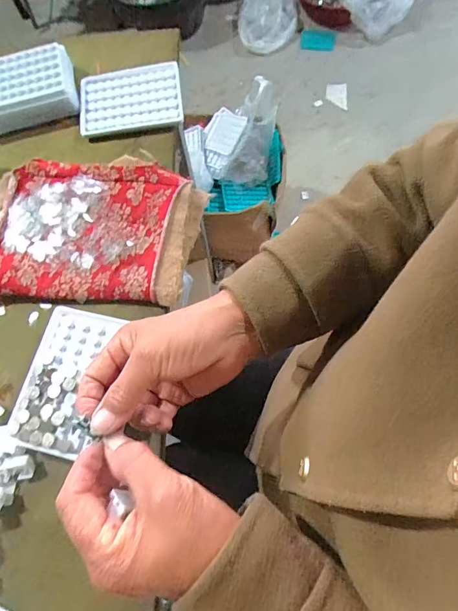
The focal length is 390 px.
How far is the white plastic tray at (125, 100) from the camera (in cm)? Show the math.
Edges: (80, 109), (181, 93)
Physical span ≈ 13.0 cm
Span in the image = √((181 - 80)² + (109 - 93)²) = 102 px
Depth = focal length × physical span / span in the image = 390 × 13.0 / 102 = 49.7 cm
